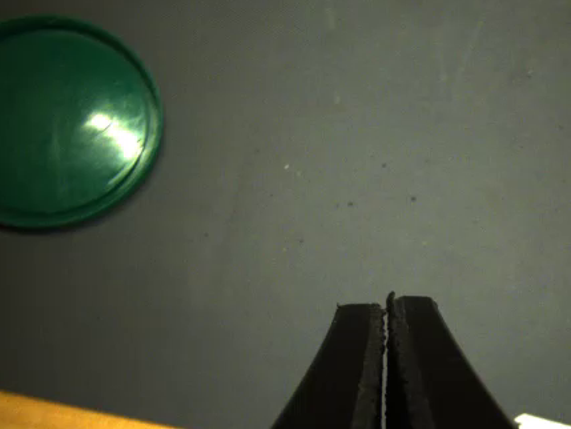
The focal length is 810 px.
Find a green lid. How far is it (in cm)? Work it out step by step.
Pixel: (57, 119)
Edges: (57, 17), (57, 225)
Size in the image = 225 - 17 = 208 px
True size ≈ 8.4 cm
Distance = focal length * true size / size in the image = 810 * 8.4 / 208 = 32.7 cm
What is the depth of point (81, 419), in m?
0.29
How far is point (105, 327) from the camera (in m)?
0.29
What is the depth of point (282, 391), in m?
0.30
